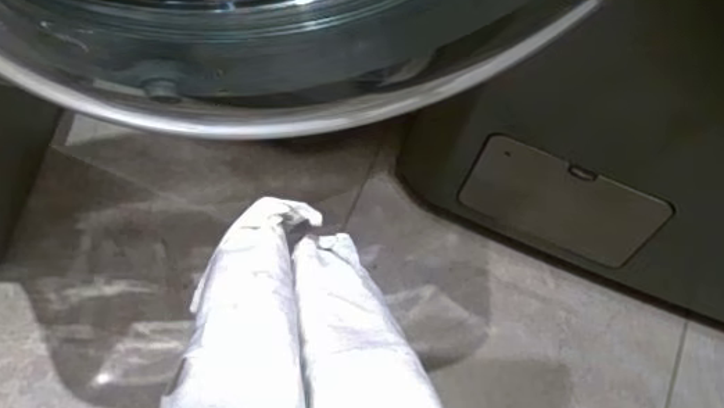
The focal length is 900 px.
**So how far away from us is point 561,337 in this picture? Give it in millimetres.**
Approximately 894 mm.

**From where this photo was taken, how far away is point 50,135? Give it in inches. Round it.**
35 in or so.

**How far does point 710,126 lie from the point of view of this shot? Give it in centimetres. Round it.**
About 74 cm.

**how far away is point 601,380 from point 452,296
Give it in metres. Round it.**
approx 0.15 m

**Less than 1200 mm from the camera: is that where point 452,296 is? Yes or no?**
yes

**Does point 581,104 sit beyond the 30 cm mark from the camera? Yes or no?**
yes

